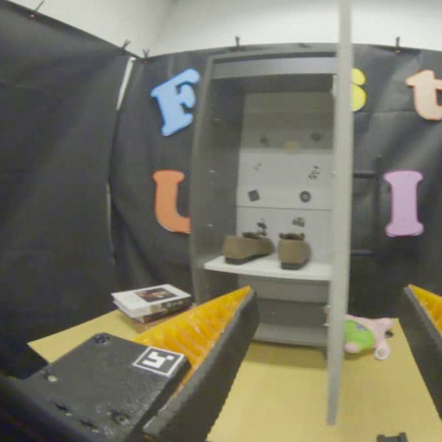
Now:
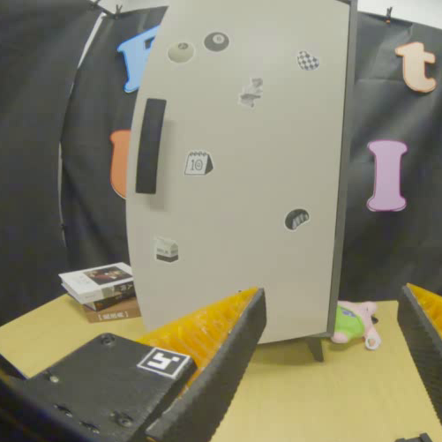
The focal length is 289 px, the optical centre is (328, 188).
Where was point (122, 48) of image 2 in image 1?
[155, 93]
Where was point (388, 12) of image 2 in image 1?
[397, 42]
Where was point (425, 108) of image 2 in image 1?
[439, 136]
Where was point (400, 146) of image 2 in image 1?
[416, 175]
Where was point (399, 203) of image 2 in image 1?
[416, 228]
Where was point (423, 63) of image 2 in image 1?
[434, 90]
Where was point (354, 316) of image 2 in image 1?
[366, 330]
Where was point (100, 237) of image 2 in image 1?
[148, 263]
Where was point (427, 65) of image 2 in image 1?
[438, 92]
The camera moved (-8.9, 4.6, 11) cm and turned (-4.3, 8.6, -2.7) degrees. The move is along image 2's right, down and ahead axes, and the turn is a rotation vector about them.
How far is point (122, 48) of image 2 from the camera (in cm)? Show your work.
In image 1: (155, 93)
Lens distortion: too large to triangulate
Depth ≈ 88.1 cm
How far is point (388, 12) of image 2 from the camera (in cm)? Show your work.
In image 1: (397, 42)
Lens distortion: too large to triangulate
Depth ≈ 114.4 cm
